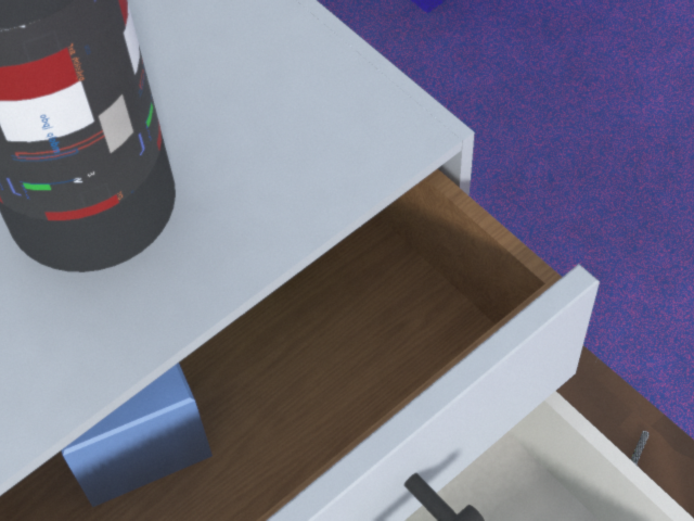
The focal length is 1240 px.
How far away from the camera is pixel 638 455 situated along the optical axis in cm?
100.4

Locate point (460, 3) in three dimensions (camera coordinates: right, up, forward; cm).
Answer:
(21.4, 48.4, 235.3)

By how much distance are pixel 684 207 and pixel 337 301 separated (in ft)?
5.15

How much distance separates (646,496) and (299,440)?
0.17m

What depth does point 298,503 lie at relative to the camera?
0.48m

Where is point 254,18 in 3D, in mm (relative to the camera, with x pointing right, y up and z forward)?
(-45, 118, 606)

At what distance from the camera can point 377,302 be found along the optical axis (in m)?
0.63

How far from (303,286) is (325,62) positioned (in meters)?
0.12

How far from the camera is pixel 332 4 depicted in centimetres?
236.3

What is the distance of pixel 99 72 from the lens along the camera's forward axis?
0.44 metres

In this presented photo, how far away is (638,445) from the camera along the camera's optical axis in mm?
1009

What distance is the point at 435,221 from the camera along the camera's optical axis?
0.60 metres

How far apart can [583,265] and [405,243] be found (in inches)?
56.49

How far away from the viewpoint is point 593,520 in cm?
66.7

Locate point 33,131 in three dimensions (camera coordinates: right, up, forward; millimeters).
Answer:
(-114, 47, 450)

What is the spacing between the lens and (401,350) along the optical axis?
0.61 m
